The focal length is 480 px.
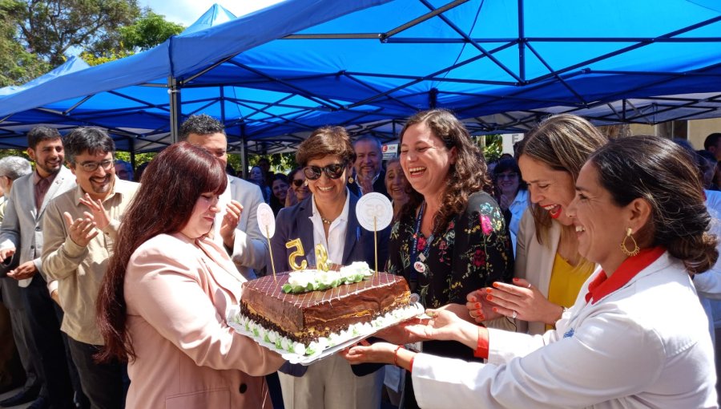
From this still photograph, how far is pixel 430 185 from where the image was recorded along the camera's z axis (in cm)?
250

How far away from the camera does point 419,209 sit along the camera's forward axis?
106 inches

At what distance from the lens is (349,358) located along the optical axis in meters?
2.02

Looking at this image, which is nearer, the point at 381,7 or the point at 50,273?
the point at 50,273

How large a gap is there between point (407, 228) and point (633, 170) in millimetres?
1343

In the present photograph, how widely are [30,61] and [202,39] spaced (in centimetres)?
2908

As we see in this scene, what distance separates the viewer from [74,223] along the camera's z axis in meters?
3.08

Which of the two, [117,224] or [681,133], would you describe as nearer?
[117,224]

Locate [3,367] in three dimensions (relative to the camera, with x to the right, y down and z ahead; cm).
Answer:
(-416, 190, 559)

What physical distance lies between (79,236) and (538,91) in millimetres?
6107

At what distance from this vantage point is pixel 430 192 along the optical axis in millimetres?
2531

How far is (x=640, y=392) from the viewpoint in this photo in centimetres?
138

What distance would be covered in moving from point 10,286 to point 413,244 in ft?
15.0

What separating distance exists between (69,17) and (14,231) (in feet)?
103

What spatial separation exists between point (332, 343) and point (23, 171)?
5.61m

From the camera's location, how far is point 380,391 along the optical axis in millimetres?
2852

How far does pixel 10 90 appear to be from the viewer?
7.38m

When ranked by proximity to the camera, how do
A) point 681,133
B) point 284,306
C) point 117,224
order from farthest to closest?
point 681,133 > point 117,224 > point 284,306

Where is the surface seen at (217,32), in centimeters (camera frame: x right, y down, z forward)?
(-109, -130, 364)

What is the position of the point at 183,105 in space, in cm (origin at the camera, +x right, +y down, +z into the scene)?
(-315, -176, 854)

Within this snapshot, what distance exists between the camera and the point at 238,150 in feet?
45.4

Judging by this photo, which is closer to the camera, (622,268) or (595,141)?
(622,268)

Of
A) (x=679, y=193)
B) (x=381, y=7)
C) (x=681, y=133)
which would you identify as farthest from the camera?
(x=681, y=133)
